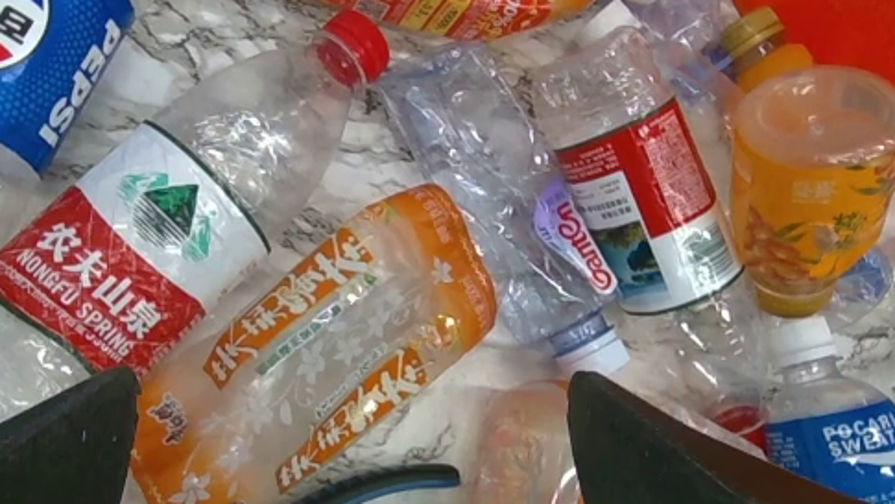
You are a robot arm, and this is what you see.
- Rotate this image 180 degrees: would the red-label bottle at [120, 259] then appear higher than the orange-label bottle at [323, 344]?
[A] no
[B] yes
- [A]
- Would you need to subtract from the red-label bottle at [120, 259]'s x-coordinate to reach the centre's x?
[A] yes
[B] no
- [B]
- In a photo editor, should I drag the red-label bottle at [120, 259] right or left to bring it horizontally closer to the orange-label bottle at [323, 344]?
[A] right
[B] left
- [A]
- Scanning upward from the bottom edge of the image, which of the red-label bottle at [120, 259] or the orange-label bottle at [323, 344] do you hit last?
[A] the orange-label bottle
[B] the red-label bottle
- [B]
